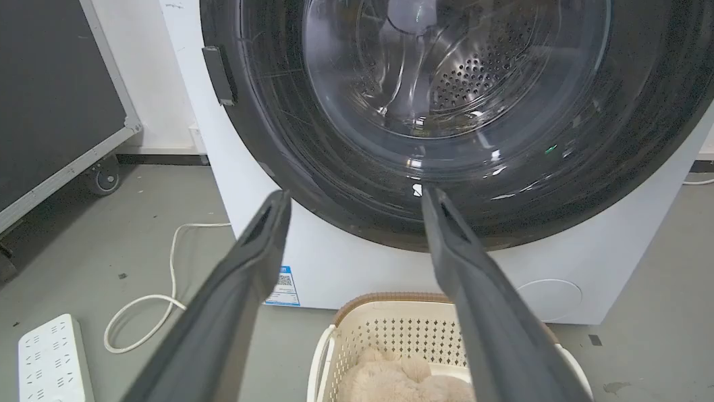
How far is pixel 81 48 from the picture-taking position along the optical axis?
2.841 ft

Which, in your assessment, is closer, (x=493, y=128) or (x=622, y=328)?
(x=493, y=128)

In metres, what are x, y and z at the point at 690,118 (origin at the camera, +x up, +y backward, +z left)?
(0.076, -0.285, -0.313)

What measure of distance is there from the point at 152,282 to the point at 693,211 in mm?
1340

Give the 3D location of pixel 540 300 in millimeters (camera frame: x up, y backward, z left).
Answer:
(-162, -533, -296)

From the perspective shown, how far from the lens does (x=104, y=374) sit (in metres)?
0.600

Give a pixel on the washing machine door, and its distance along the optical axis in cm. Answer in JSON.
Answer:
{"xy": [665, 113], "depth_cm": 29.0}

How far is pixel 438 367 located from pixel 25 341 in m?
0.776

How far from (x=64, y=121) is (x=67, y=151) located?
0.079 m

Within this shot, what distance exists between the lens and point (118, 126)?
1.035 m

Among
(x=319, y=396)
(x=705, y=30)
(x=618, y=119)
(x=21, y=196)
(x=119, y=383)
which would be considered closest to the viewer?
(x=705, y=30)

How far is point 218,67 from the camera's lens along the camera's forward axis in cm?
33.1

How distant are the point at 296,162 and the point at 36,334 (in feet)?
2.241

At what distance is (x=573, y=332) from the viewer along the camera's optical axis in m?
0.586

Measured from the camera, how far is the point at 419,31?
0.358 metres

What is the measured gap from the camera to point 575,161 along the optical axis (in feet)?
1.131

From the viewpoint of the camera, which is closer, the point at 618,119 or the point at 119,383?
the point at 618,119

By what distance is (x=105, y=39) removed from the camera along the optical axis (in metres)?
0.931
